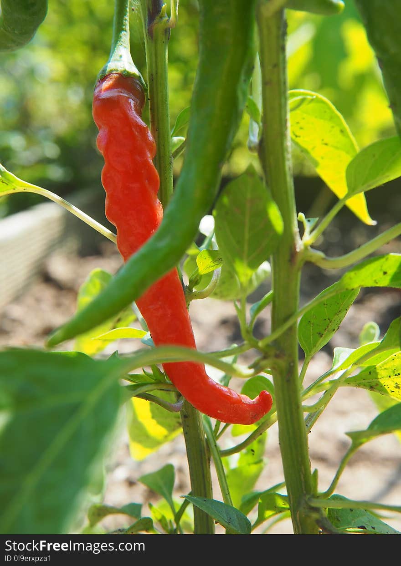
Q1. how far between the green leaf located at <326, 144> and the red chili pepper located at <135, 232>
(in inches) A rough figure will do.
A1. 3 in

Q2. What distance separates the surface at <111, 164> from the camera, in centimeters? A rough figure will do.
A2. 26 cm

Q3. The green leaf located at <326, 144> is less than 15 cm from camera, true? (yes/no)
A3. no

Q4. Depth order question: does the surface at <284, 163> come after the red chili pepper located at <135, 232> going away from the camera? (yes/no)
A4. no

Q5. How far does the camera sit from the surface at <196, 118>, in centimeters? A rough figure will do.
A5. 22 cm

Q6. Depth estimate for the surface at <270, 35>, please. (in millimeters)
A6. 214 mm

